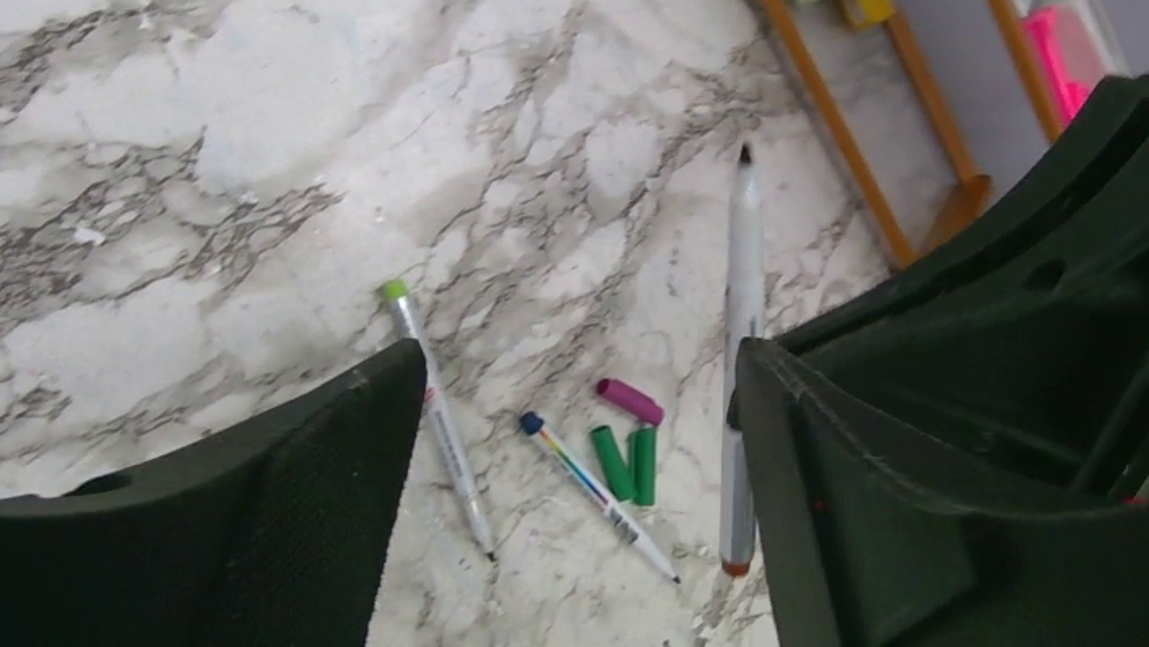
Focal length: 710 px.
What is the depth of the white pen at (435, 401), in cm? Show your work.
Actual span ≈ 13.6 cm
Opposite edges: (392, 280), (491, 560)
Span in the image = sqrt((491 - 392)^2 + (560 - 280)^2) = 297 px
Depth = focal length * actual span / span in the image = 710 * 13.6 / 297 = 32.5 cm
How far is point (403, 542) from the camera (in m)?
0.299
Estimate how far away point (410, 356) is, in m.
0.135
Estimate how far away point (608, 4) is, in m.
0.435
